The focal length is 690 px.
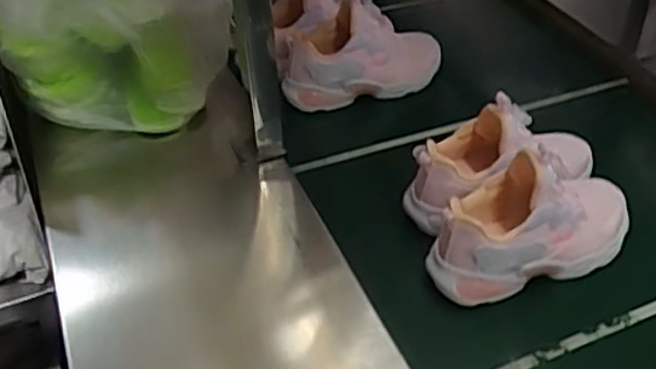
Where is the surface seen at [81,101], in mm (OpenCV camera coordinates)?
(-269, -93, 784)

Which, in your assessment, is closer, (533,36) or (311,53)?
(311,53)

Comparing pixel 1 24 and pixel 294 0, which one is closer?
pixel 1 24

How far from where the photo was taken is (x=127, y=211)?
2.839 ft

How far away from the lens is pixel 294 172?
0.778 meters

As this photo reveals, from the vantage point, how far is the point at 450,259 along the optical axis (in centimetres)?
60.9

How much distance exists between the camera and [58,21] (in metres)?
0.724

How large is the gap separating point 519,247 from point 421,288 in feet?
0.661

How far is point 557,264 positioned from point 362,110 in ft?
1.162

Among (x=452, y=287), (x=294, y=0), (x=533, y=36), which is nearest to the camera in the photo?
(x=452, y=287)

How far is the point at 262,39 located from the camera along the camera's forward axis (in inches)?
37.65

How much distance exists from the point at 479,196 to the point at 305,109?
0.306m

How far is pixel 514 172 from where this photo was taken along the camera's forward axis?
0.630 m

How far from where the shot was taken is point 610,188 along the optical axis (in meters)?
0.683

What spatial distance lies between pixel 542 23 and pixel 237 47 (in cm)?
49.9

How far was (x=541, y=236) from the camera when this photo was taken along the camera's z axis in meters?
0.605

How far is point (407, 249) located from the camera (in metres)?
0.757

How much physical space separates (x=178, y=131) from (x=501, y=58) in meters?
0.571

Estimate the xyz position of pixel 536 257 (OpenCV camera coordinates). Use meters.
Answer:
(0.187, 0.065, 0.612)

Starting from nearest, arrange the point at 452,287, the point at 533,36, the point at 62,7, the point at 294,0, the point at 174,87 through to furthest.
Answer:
the point at 452,287, the point at 62,7, the point at 174,87, the point at 294,0, the point at 533,36

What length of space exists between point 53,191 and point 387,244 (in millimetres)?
389

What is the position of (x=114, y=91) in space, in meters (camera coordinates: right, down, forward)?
(-0.240, -0.106, 0.801)

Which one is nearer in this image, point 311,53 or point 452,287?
point 452,287
